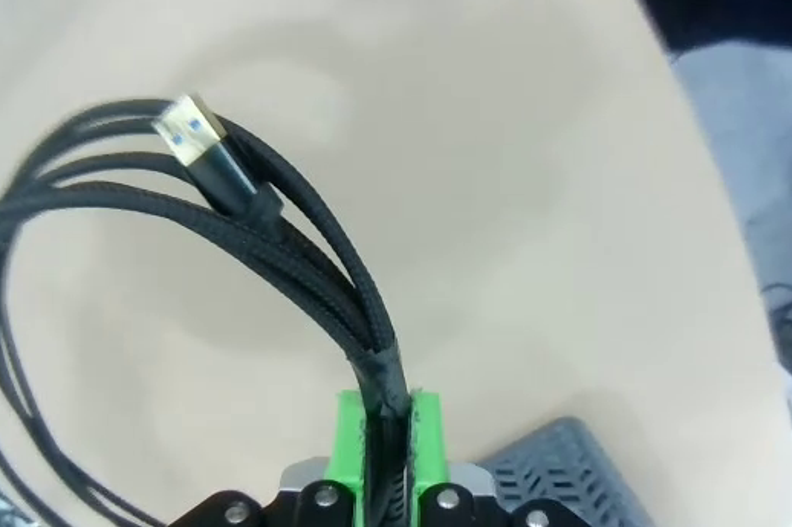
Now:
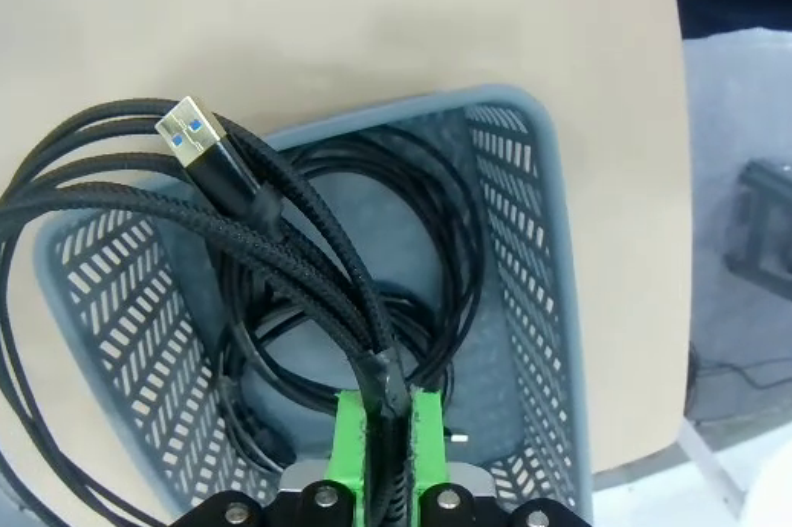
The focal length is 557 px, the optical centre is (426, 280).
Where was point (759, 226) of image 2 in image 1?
out of view
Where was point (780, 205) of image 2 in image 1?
out of view
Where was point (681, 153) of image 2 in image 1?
[767, 355]
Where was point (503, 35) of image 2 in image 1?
[598, 354]
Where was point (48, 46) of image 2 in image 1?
[209, 475]
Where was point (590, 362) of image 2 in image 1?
[721, 508]
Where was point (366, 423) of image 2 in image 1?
on the gripper
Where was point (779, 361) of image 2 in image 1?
out of view
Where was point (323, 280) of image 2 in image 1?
on the gripper
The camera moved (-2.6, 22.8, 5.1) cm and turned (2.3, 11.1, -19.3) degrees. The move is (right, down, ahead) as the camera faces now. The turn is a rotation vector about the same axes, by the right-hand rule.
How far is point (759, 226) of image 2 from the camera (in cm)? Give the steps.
Same point in image 1: out of view, so can't triangulate
Depth by eye: about 132.1 cm
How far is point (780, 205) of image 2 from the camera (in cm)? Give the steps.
Same point in image 1: out of view, so can't triangulate
Depth by eye: about 119.5 cm
